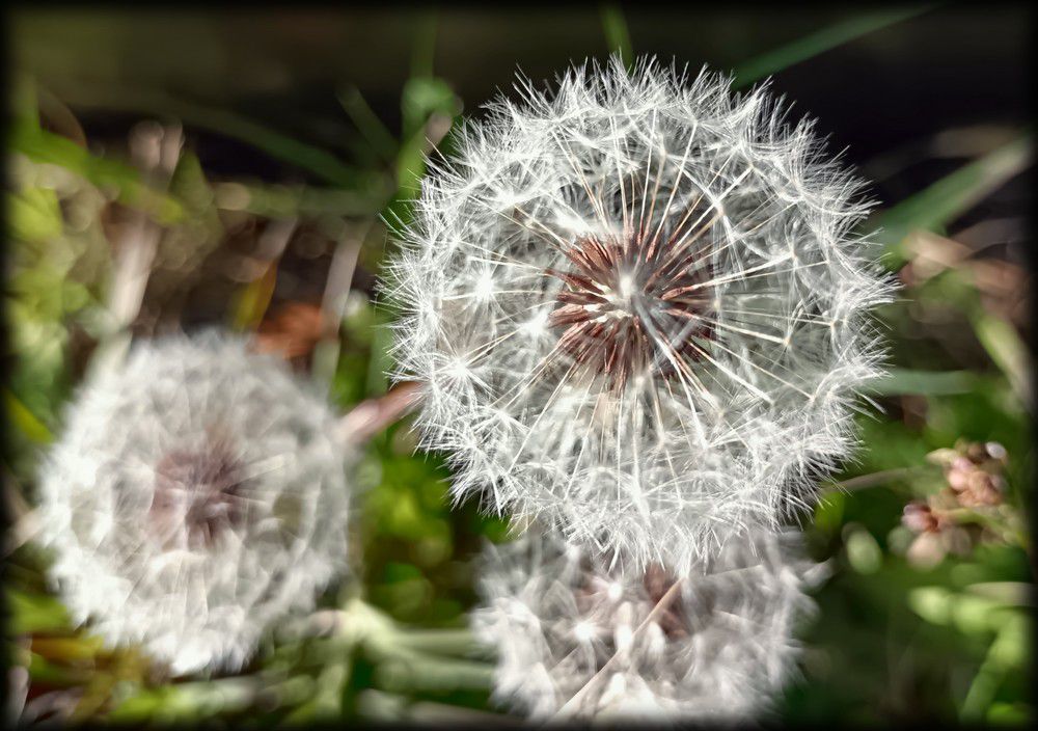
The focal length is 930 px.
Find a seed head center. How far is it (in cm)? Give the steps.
Position in the image: (632, 306)
Opposite edges: (551, 313), (709, 304)
Apparent span = √((709 - 551)² + (313 - 304)²) = 158 px
Real span ≈ 1.4 cm
Distance from the camera = focal length · real span / apparent span = 930 · 1.4 / 158 = 8.2 cm
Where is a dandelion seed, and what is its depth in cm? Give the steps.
Position in the image: (636, 309)
Opposite edges: (499, 102), (777, 525)
Apparent span = √((777 - 499)² + (525 - 102)²) = 506 px
Real span ≈ 4.4 cm
Distance from the camera = focal length · real span / apparent span = 930 · 4.4 / 506 = 8.1 cm
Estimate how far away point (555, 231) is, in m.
0.09
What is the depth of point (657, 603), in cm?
9.0
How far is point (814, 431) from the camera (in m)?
0.08
